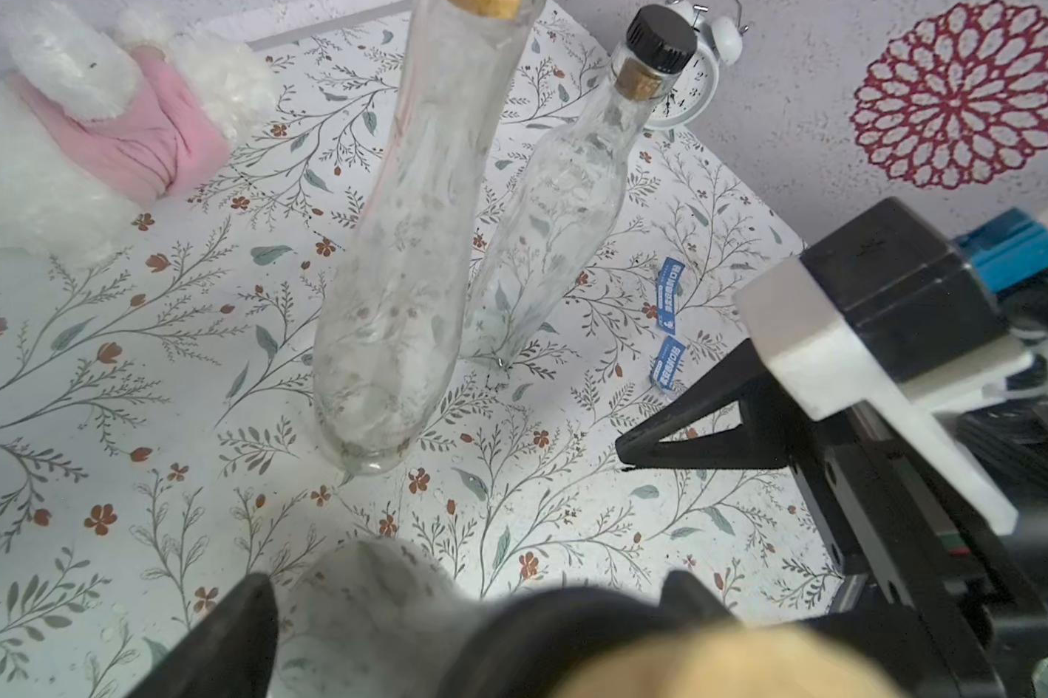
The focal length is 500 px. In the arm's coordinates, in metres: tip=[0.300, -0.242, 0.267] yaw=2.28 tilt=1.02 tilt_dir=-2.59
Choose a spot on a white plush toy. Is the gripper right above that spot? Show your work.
White plush toy: at (60, 148)
Spot straight below the gripper: (376, 615)
Gap right in the image ≈ -0.218 m
Gap up in the image ≈ 0.228 m
Image right, in the arm's axes = (cos(yaw), sin(yaw)) = (cos(2.28), sin(2.28)) = (-0.651, 0.759)
Image up, in the arm's axes = (-sin(yaw), cos(yaw)) = (-0.759, -0.651)
Move = gap right · image right + gap up · image up = -0.218 · (-0.651, 0.759) + 0.228 · (-0.759, -0.651) = (-0.031, -0.314) m
Target = tip + move = (0.300, -0.242) + (-0.031, -0.314) = (0.269, -0.556) m
Distance to move = √((-0.031)² + (-0.314)²) = 0.316 m
Lined up (within 0.02 m)? 0.316 ≥ 0.02, so no
